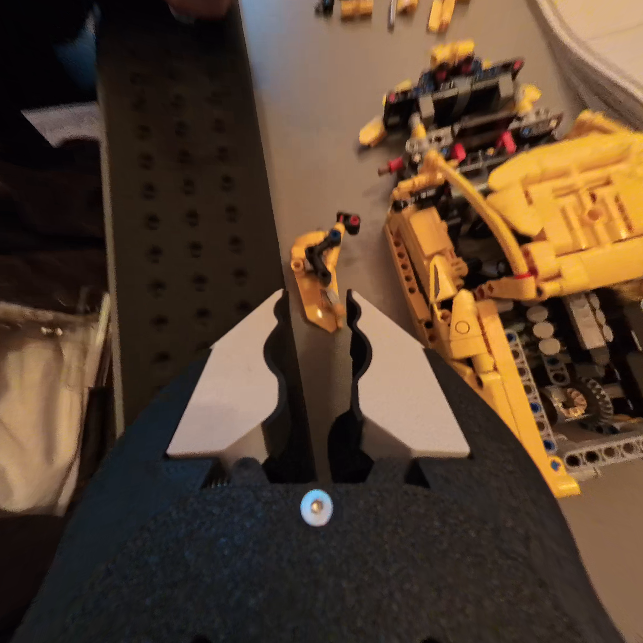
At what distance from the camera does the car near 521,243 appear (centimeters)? About 11 centimeters.
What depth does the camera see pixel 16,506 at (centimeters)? I'd say 17 centimeters.
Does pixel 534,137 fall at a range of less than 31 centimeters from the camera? yes
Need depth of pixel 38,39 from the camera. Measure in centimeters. It's roughly 20 centimeters from the lens.
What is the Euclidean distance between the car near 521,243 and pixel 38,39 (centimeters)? It's about 36 centimeters.
